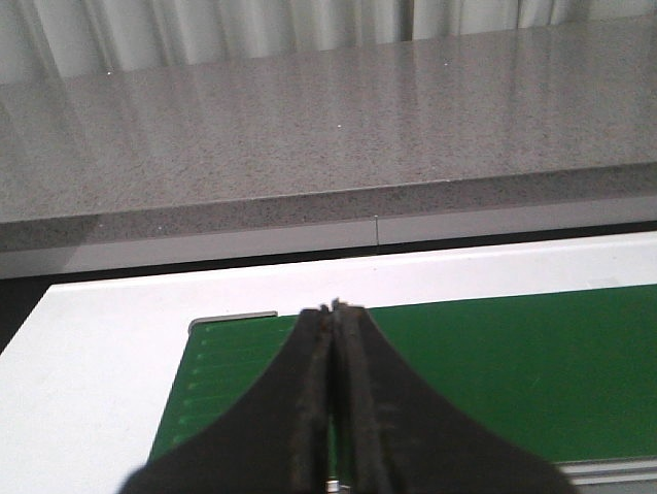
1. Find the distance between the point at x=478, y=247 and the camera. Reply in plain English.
The point at x=478, y=247 has a depth from the camera of 60.1 centimetres.
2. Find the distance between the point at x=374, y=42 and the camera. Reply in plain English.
The point at x=374, y=42 has a depth from the camera of 109.9 centimetres.
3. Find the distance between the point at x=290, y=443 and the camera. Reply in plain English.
The point at x=290, y=443 has a depth from the camera of 6.6 centimetres.
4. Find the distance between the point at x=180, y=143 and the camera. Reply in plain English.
The point at x=180, y=143 has a depth from the camera of 72.2 centimetres.
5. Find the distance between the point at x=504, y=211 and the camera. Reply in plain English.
The point at x=504, y=211 has a depth from the camera of 57.9 centimetres.
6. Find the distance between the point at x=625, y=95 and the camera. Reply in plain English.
The point at x=625, y=95 has a depth from the camera of 68.3 centimetres.
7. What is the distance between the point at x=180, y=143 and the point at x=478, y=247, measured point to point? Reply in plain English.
The distance from the point at x=180, y=143 to the point at x=478, y=247 is 43.5 centimetres.
